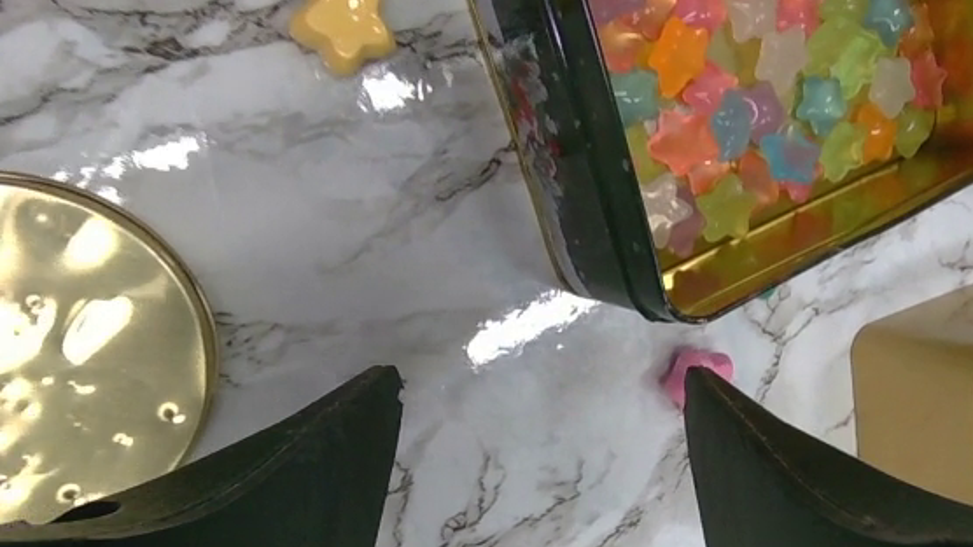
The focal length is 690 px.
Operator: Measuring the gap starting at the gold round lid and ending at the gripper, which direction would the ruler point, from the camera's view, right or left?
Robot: Right
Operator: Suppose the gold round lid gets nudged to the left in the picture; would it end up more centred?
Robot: No
